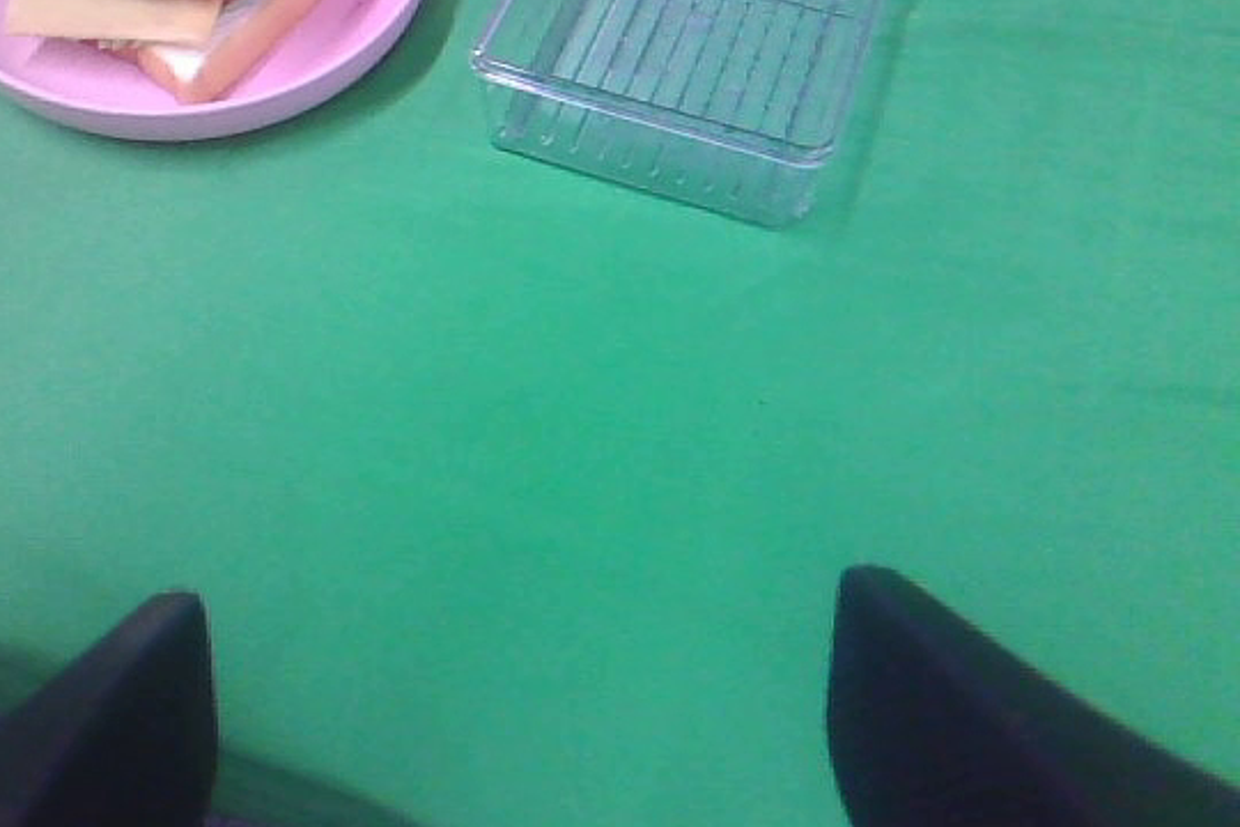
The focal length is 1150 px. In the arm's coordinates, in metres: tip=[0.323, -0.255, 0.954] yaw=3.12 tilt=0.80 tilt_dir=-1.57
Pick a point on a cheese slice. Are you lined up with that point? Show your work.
Cheese slice: at (58, 1)
Where the gripper would land if it went straight down: (499, 811)
Offset right in the image ≈ -0.170 m
Offset up in the image ≈ 0.295 m
Image right, in the arm's axes = (cos(yaw), sin(yaw)) = (cos(3.12), sin(3.12)) = (-1.000, 0.022)
Image up, in the arm's axes = (-sin(yaw), cos(yaw)) = (-0.022, -1.000)
Move = offset right × image right + offset up × image up = -0.170 × (-1.000, 0.022) + 0.295 × (-0.022, -1.000) = (0.164, -0.299) m
Goal = tip + move = (0.323, -0.255) + (0.164, -0.299) = (0.487, -0.554) m
Length of the move = √(0.164² + (-0.299)²) = 0.341 m
Lined up (within 0.02 m)? 0.341 ≥ 0.02, so no
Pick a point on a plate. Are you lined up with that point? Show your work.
Plate: at (74, 83)
Where the gripper would land if it went straight down: (499, 811)
Offset right in the image ≈ -0.166 m
Offset up in the image ≈ 0.267 m
Image right, in the arm's axes = (cos(yaw), sin(yaw)) = (cos(3.12), sin(3.12)) = (-1.000, 0.022)
Image up, in the arm's axes = (-sin(yaw), cos(yaw)) = (-0.022, -1.000)
Move = offset right × image right + offset up × image up = -0.166 × (-1.000, 0.022) + 0.267 × (-0.022, -1.000) = (0.160, -0.271) m
Goal = tip + move = (0.323, -0.255) + (0.160, -0.271) = (0.483, -0.526) m
Length of the move = √(0.160² + (-0.271)²) = 0.315 m
Lined up (within 0.02 m)? 0.315 ≥ 0.02, so no
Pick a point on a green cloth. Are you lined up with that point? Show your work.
Green cloth: at (513, 451)
Where the gripper would land if it went straight down: (499, 811)
Offset right in the image ≈ 0.005 m
Offset up in the image ≈ 0.112 m
Image right, in the arm's axes = (cos(yaw), sin(yaw)) = (cos(3.12), sin(3.12)) = (-1.000, 0.022)
Image up, in the arm's axes = (-sin(yaw), cos(yaw)) = (-0.022, -1.000)
Move = offset right × image right + offset up × image up = 0.005 × (-1.000, 0.022) + 0.112 × (-0.022, -1.000) = (-0.007, -0.112) m
Goal = tip + move = (0.323, -0.255) + (-0.007, -0.112) = (0.316, -0.367) m
Length of the move = √((-0.007)² + (-0.112)²) = 0.112 m
Lined up (within 0.02 m)? 0.112 ≥ 0.02, so no
